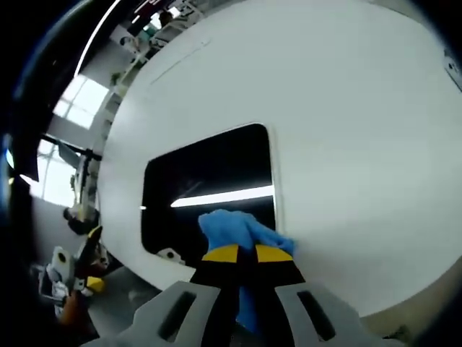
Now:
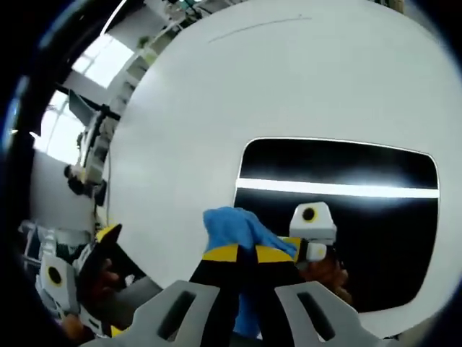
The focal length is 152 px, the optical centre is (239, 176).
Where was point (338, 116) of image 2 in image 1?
[186, 129]
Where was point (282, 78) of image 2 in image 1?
[167, 114]
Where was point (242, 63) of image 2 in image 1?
[155, 107]
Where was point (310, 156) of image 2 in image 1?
[166, 163]
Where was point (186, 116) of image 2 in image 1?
[130, 154]
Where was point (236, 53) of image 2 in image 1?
[155, 98]
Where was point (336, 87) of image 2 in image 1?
[191, 107]
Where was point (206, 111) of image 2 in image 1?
[137, 149]
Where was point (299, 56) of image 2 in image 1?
[182, 89]
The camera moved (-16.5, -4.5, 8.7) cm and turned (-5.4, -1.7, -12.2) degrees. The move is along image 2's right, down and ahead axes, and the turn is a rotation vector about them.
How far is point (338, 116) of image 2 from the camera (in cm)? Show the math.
In image 1: (186, 129)
Lens distortion: too large to triangulate
Depth ≈ 12.9 cm
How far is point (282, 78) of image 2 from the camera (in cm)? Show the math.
In image 1: (167, 114)
Lens distortion: too large to triangulate
Depth ≈ 17.1 cm
